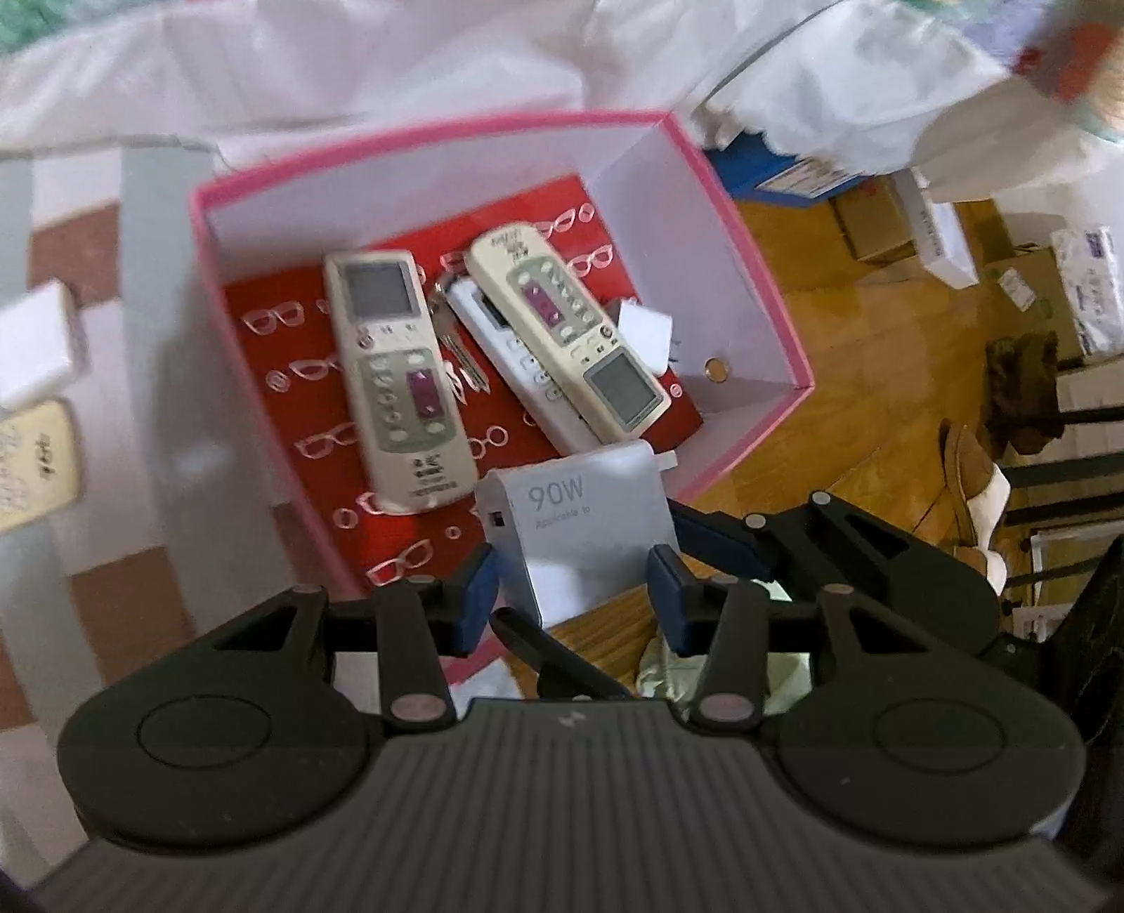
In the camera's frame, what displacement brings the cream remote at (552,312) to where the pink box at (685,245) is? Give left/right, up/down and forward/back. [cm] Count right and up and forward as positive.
(8.7, 6.0, 5.0)
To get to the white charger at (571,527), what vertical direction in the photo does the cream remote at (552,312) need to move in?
down
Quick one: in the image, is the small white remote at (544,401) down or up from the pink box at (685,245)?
down
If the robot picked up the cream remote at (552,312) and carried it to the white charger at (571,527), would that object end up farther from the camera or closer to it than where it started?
closer
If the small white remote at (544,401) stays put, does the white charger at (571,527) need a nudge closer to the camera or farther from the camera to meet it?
farther
